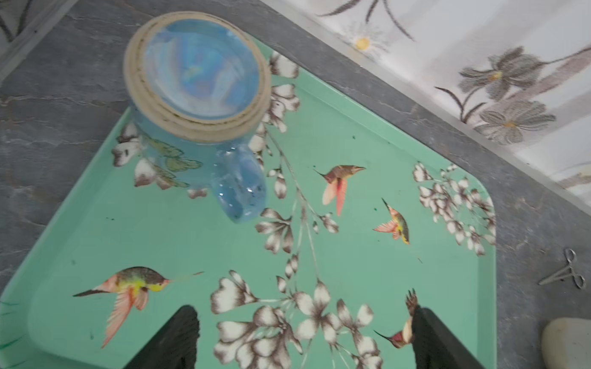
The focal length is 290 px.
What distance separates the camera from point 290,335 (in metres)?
0.27

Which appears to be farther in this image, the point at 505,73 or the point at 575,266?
the point at 575,266

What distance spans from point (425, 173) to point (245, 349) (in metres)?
0.29

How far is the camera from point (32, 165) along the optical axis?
0.22 meters

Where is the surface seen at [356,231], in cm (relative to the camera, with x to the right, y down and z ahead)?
(6.7, 4.6, 31.4)

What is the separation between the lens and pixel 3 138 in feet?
0.72

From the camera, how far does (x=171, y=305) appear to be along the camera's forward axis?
0.772ft

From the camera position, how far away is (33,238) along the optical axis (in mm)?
214

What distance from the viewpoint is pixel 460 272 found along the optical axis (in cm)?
36.0

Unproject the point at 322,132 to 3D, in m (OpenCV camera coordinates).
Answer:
(0.032, -0.058, 0.326)

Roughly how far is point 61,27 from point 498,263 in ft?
1.85

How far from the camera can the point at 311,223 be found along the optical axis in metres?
0.29

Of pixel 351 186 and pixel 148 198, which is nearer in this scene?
pixel 148 198

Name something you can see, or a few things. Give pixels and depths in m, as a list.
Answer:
- translucent blue mug [195, 81]: 0.161 m
- green tray [22, 346]: 0.195 m

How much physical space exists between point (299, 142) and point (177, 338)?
24.3 centimetres

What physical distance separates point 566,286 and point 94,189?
641mm

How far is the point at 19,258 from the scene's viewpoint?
20.9cm

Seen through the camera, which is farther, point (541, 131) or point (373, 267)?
point (541, 131)
